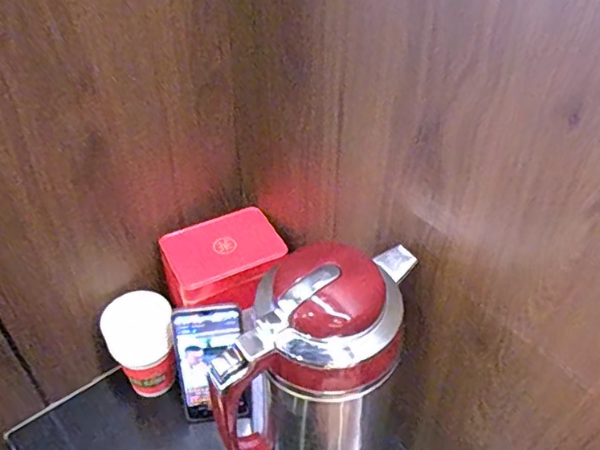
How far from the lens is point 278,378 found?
1.457 ft

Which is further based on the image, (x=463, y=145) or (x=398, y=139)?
(x=398, y=139)

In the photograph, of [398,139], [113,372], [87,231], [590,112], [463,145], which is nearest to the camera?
[590,112]

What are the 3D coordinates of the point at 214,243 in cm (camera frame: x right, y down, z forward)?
(-10.1, 2.2, 66.3)

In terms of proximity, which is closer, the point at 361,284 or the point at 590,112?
the point at 590,112

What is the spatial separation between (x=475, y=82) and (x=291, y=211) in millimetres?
344

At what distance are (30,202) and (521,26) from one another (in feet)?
1.629

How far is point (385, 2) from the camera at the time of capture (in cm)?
39.4

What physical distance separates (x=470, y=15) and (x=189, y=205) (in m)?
0.420

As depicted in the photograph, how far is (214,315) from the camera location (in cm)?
63.3

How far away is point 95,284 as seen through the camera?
69.2 centimetres

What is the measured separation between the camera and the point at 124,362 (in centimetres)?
66.4

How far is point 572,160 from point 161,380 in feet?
1.825

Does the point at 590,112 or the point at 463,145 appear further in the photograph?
the point at 463,145

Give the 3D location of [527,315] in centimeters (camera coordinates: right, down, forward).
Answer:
(17.2, 6.8, 41.5)

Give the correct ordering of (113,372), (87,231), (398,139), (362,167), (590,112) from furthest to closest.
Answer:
(113,372), (87,231), (362,167), (398,139), (590,112)

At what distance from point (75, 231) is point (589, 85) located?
53.6 centimetres

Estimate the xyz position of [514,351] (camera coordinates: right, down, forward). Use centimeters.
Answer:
(17.3, 10.2, 44.3)

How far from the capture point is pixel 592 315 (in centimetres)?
36.7

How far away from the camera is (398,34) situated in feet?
1.296

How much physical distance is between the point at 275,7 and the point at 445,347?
1.218 ft

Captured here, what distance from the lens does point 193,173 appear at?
0.654 m

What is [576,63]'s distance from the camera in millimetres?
304
